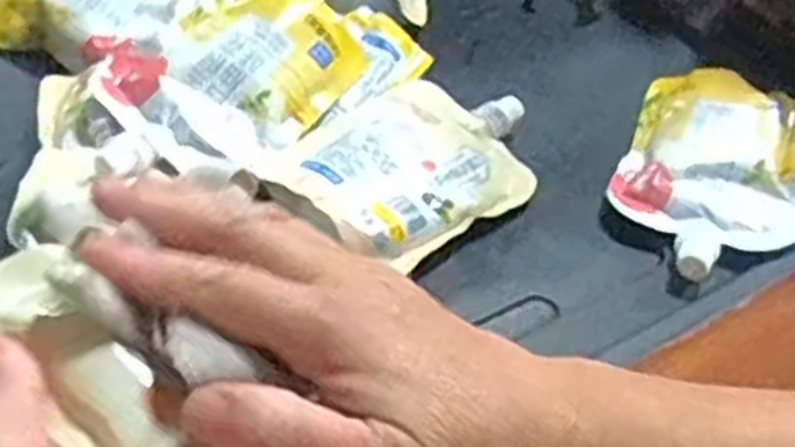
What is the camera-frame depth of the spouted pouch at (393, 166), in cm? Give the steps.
Opposite edges: (326, 221), (522, 107)
True span parallel to the image plane ≈ 11.1 cm
Span in the image = √((522 - 326)² + (221 - 107)²) = 227 px
Focal length ≈ 1020 px
Distance from the camera = focal length × true span / span in the image = 1020 × 11.1 / 227 = 49.9 cm
